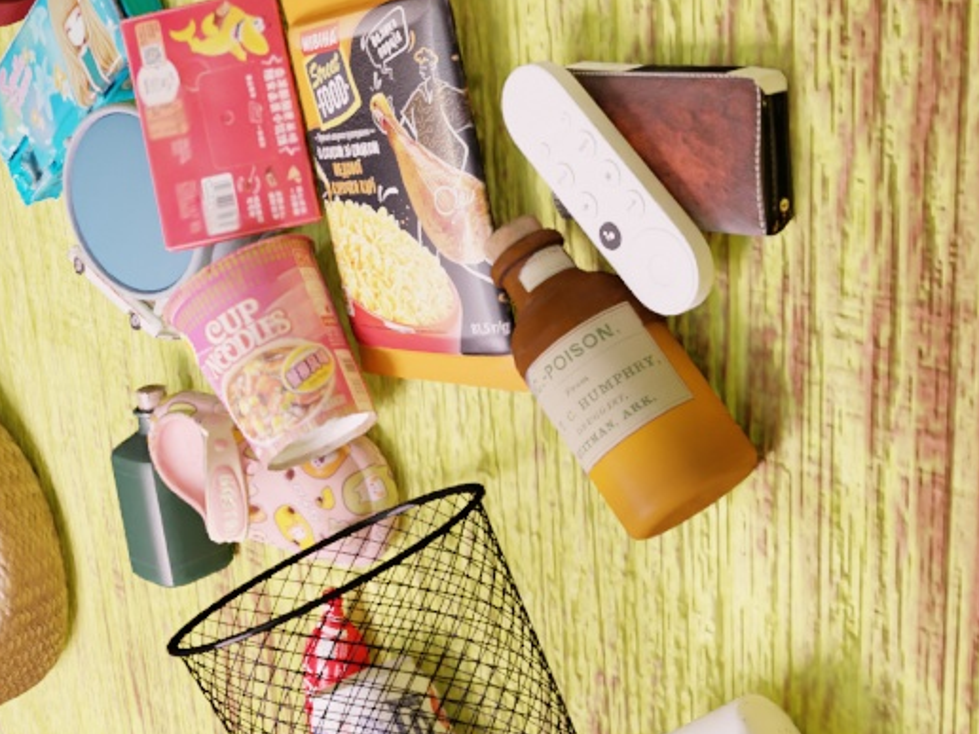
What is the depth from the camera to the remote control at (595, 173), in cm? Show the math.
Edge pixels: (513, 69), (698, 304)
True size across the line of sight ≈ 13.3 cm
Apparent size = sqrt((698 - 513)^2 + (304 - 69)^2) = 299 px
Focal length ≈ 1740 px
Depth = focal length * true size / apparent size = 1740 * 13.3 / 299 = 77.4 cm
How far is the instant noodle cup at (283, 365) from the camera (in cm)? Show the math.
Edge pixels: (229, 255), (310, 461)
True size across the line of sight ≈ 12.5 cm
Apparent size = sqrt((310 - 229)^2 + (461 - 255)^2) = 221 px
Depth = focal length * true size / apparent size = 1740 * 12.5 / 221 = 98.4 cm
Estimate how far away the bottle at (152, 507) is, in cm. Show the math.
Edge pixels: (139, 389), (220, 571)
True size across the line of sight ≈ 13.4 cm
Apparent size = sqrt((220 - 139)^2 + (571 - 389)^2) = 199 px
Depth = focal length * true size / apparent size = 1740 * 13.4 / 199 = 117.2 cm
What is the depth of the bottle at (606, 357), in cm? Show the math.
Edge pixels: (504, 224), (705, 509)
True size across the line of sight ≈ 16.0 cm
Apparent size = sqrt((705 - 504)^2 + (509 - 224)^2) = 349 px
Depth = focal length * true size / apparent size = 1740 * 16.0 / 349 = 79.8 cm
